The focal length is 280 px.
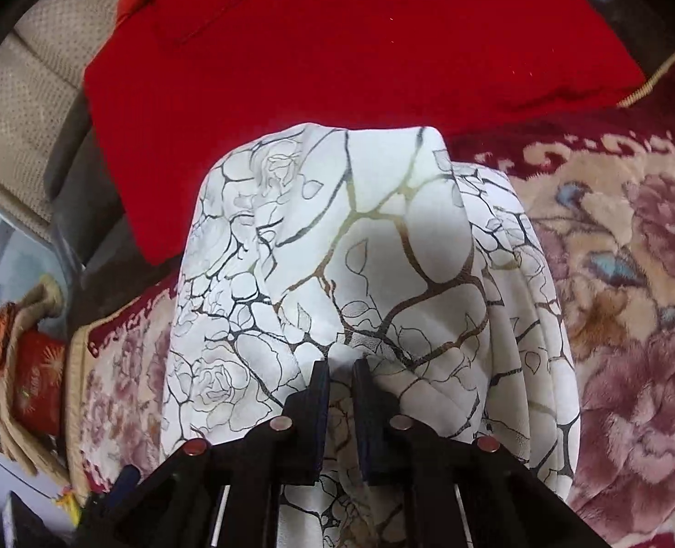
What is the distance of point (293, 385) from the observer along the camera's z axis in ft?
0.365

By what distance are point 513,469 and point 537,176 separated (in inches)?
8.30

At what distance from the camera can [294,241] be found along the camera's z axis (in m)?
0.124

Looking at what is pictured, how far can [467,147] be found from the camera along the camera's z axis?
22.5 cm

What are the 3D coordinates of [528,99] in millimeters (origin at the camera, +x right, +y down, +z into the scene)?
(203, -193, 208)

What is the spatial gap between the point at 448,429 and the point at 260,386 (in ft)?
0.267

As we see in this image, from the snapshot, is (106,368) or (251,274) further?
(106,368)

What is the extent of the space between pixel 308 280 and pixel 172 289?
31.8 cm

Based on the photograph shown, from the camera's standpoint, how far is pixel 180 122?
0.314m

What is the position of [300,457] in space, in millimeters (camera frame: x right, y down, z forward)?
(-10, 49, 63)

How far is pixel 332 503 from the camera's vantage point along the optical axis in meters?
0.086

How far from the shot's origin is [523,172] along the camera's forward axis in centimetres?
18.0

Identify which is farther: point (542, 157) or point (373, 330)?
point (542, 157)

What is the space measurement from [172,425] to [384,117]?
0.329 metres

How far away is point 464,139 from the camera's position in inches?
9.14

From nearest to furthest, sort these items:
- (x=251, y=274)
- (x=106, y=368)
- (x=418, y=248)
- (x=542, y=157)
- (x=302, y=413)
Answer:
(x=302, y=413) < (x=418, y=248) < (x=251, y=274) < (x=542, y=157) < (x=106, y=368)

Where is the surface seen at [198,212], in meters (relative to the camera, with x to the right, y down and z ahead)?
(-0.097, -0.044, 0.178)

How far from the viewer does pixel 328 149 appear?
121 mm

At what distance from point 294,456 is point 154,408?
0.292 metres

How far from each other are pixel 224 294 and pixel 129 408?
1.097 feet

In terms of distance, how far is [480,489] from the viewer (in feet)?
0.153

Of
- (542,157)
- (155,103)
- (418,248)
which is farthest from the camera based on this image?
(155,103)
